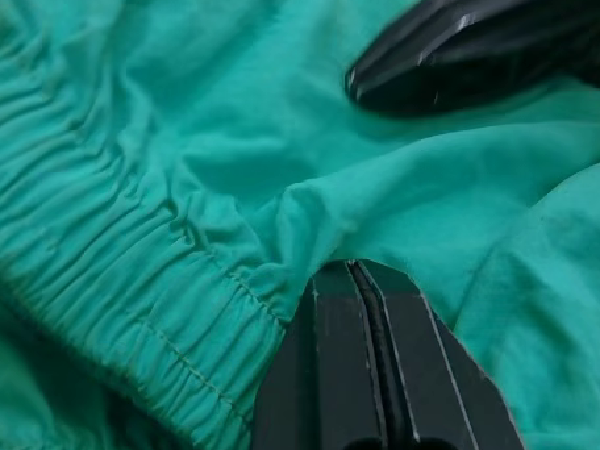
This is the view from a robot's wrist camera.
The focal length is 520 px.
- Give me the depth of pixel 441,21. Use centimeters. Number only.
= 12.1
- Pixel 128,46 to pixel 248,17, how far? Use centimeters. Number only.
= 3.3
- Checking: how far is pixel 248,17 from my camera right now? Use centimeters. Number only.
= 11.7
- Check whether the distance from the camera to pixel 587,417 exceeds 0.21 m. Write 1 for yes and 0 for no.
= 0
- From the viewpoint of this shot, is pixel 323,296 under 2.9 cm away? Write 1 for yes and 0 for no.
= 0
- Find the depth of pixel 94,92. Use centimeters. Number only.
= 8.4
